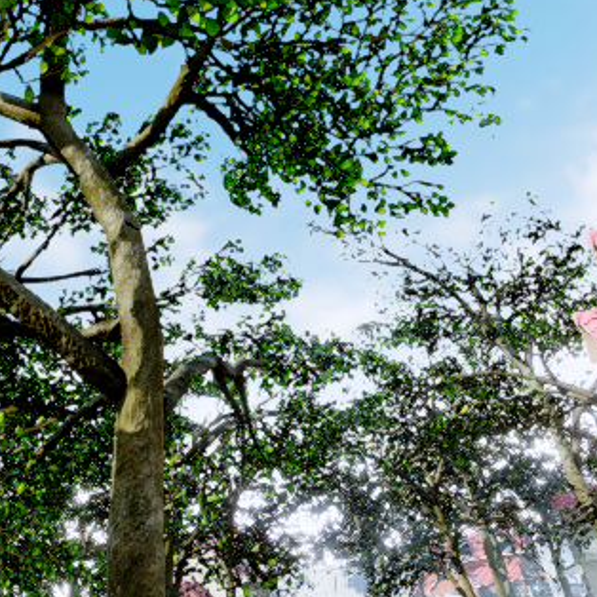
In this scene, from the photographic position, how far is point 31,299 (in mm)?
5301

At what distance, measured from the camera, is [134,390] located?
5.32 meters

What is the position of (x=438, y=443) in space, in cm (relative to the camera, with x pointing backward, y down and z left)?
(-2663, 538, -528)

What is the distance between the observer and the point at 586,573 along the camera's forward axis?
61.2 metres

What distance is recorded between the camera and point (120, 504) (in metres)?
4.85

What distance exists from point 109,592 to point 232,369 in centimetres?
484

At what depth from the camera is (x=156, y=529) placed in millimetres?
4848

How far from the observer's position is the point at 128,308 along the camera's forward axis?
5715 mm

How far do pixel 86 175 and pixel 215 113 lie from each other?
2.06 meters

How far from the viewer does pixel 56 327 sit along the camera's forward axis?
5288 mm

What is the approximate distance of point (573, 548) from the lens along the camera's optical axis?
210 ft

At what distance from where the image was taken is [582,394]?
83.0ft

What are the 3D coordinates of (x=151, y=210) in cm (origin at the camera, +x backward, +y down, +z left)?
(-1406, -218, 358)

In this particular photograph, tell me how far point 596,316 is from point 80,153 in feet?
47.2

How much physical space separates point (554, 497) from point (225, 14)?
68128 mm

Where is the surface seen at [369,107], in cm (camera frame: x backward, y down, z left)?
(-768, -251, -88)
